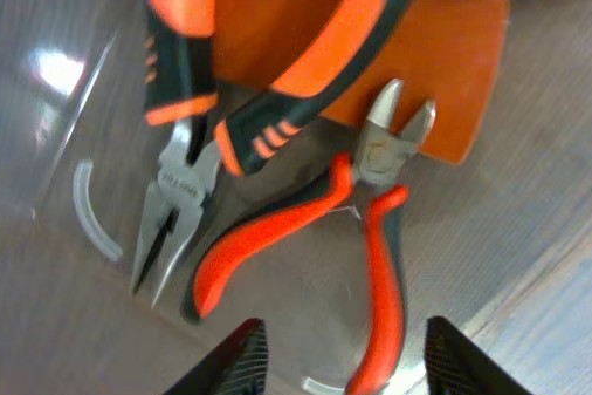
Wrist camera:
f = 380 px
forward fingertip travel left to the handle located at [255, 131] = 2.4 centimetres
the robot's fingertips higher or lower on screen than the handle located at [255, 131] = lower
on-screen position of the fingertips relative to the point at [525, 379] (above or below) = above
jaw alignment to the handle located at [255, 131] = 2.3 centimetres left / 4.6 centimetres up
